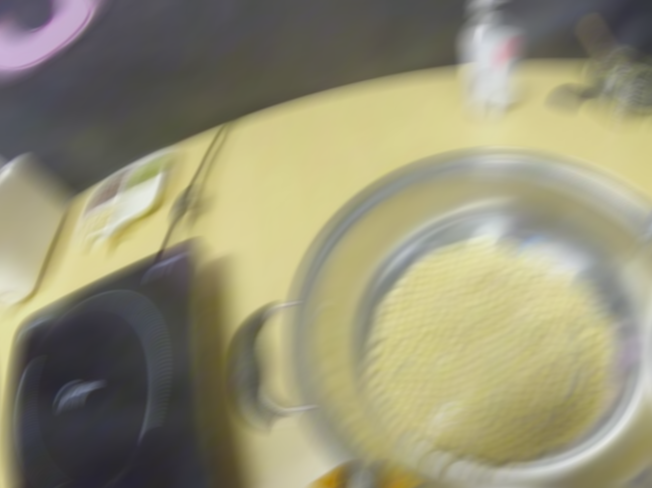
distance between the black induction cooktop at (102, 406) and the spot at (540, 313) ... 36.2 centimeters.
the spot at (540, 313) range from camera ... 24.7 centimeters.
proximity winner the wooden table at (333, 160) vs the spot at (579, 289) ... The spot at (579, 289).
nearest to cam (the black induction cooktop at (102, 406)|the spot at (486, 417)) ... The spot at (486, 417).
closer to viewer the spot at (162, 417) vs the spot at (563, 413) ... The spot at (563, 413).
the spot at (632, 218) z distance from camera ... 20.9 centimeters.
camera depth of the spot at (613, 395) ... 18.5 centimeters.
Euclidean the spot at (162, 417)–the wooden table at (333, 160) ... 35.7 centimeters.
